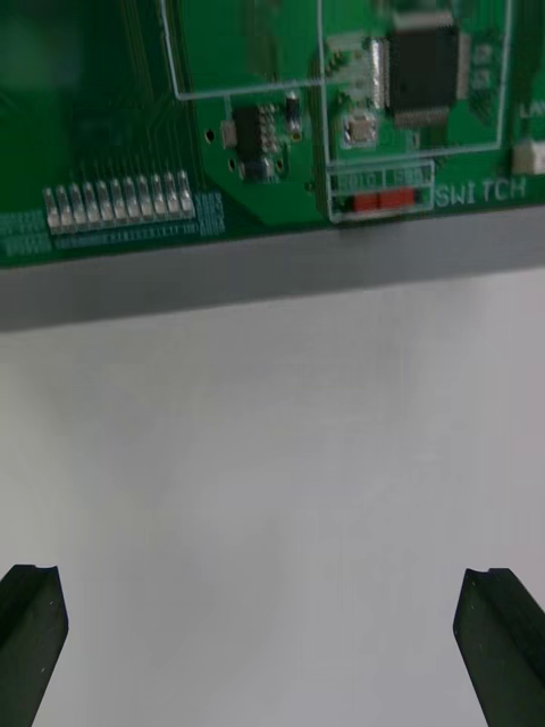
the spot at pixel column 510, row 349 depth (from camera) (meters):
0.234
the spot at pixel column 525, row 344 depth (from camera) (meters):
0.234
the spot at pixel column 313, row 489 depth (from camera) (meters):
0.248
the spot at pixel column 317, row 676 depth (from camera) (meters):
0.294
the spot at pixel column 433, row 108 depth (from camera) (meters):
0.063
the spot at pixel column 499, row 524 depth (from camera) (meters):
0.262
